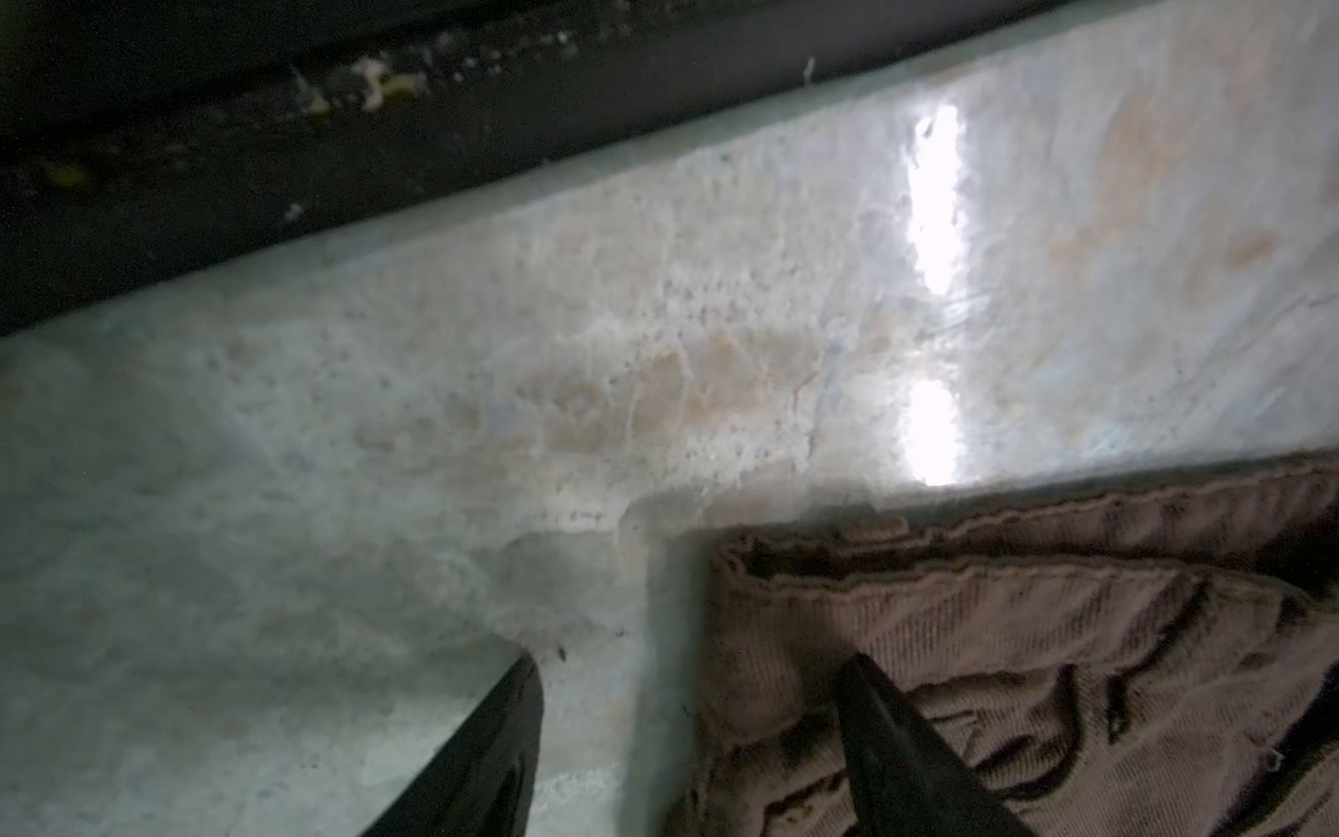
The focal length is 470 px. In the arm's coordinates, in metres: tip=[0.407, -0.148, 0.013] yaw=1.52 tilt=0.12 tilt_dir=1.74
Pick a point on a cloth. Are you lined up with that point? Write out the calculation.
Cloth: at (1109, 640)
Going straight down, the gripper lands at: (678, 651)
Gap right in the image ≈ 0.094 m
Gap up in the image ≈ 0.000 m
Image right, in the arm's axes = (cos(yaw), sin(yaw)) = (cos(1.52), sin(1.52)) = (0.051, 0.999)
Image up, in the arm's axes = (-sin(yaw), cos(yaw)) = (-0.999, 0.051)
Move = gap right × image right + gap up × image up = 0.094 × (0.051, 0.999) + 0.000 × (-0.999, 0.051) = (0.005, 0.094) m
Target = tip + move = (0.407, -0.148) + (0.005, 0.094) = (0.412, -0.054) m
Length of the move = √(0.005² + 0.094²) = 0.094 m
Lined up (within 0.02 m)? 0.094 ≥ 0.02, so no
